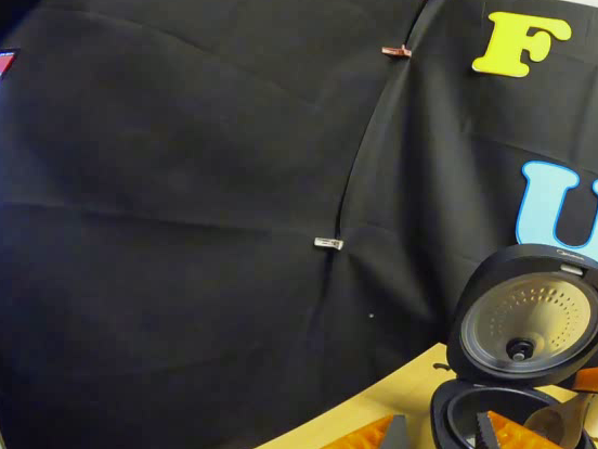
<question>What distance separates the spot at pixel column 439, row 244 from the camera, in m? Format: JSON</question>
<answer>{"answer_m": 0.943}</answer>
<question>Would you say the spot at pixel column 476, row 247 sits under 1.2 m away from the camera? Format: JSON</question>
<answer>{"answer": true}</answer>
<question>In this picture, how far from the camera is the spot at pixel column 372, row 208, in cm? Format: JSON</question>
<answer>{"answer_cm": 107.7}</answer>
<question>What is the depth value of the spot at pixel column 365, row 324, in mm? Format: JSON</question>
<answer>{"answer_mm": 1085}</answer>
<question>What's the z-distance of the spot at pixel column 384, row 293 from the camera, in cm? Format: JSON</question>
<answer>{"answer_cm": 104.7}</answer>
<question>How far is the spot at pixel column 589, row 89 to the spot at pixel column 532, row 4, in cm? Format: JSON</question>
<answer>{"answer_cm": 45.9}</answer>
